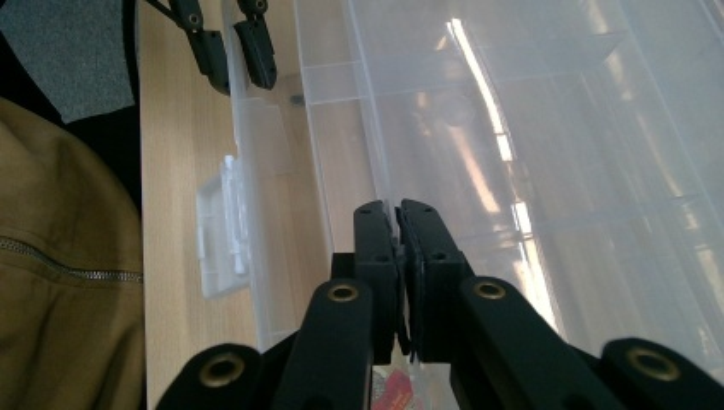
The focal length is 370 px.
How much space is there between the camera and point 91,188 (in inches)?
11.74

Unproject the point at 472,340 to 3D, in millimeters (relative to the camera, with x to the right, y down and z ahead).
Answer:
(19, 24, 64)

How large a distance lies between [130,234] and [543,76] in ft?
1.108

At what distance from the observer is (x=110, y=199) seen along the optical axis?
310 mm

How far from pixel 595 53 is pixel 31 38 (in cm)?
130.5

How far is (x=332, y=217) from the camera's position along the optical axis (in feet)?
0.944

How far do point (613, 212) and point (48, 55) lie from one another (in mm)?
1280

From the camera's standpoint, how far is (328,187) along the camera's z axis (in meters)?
0.291

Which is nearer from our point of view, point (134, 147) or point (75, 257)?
point (75, 257)

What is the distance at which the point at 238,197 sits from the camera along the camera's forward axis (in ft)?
0.600

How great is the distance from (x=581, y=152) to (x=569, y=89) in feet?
0.139

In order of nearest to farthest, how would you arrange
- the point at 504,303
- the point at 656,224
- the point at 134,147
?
the point at 504,303 < the point at 656,224 < the point at 134,147

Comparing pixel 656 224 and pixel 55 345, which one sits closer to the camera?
pixel 656 224

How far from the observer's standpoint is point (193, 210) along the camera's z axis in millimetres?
279

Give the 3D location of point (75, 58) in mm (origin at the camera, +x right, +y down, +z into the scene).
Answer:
(-747, -383, 964)

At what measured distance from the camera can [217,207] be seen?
21.6 centimetres

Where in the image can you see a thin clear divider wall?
(376, 171)

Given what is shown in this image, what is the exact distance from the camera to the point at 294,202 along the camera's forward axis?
286 mm
